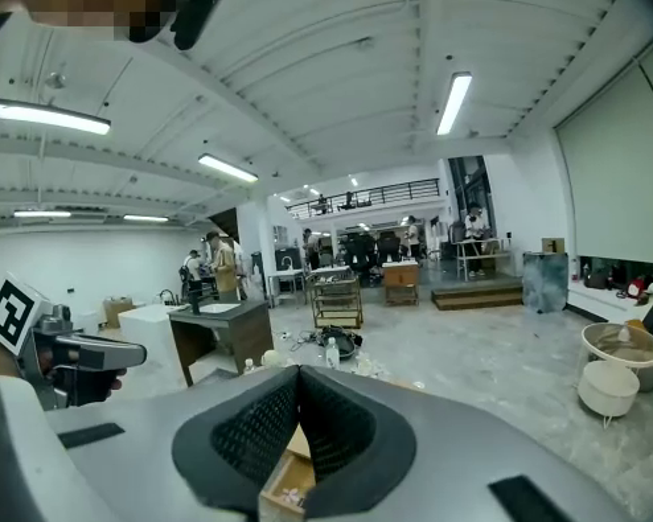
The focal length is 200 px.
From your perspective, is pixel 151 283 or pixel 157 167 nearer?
pixel 157 167

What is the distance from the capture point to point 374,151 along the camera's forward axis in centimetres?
350.3

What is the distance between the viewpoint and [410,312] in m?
3.072

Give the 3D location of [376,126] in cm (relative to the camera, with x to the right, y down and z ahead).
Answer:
(77.6, -201.2, 268.1)

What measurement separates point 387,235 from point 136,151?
464.1 cm

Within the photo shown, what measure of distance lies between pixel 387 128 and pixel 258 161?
2.243 meters

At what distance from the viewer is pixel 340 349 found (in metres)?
2.054

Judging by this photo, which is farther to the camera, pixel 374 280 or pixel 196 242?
pixel 196 242

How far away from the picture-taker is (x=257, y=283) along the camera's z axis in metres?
4.480

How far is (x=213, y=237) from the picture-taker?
8.196 feet

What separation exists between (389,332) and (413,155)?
3140 millimetres

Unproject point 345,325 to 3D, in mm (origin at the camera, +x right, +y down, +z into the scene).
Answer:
(276, 897, 2694)

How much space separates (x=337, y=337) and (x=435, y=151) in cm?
362.9

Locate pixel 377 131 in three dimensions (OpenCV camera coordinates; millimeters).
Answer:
(828, -2020, 2826)

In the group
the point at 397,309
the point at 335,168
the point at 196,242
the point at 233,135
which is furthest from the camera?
the point at 196,242

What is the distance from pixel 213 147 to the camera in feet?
8.147

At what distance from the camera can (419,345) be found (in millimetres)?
1996

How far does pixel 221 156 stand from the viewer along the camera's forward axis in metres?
2.788

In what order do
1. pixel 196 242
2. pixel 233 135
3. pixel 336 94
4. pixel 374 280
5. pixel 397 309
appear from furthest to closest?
pixel 196 242 > pixel 374 280 > pixel 397 309 > pixel 233 135 > pixel 336 94

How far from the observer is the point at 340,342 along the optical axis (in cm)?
215.0

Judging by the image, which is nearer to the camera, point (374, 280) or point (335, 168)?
point (335, 168)

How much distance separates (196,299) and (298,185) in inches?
137.49

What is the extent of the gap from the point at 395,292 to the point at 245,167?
368.6 cm
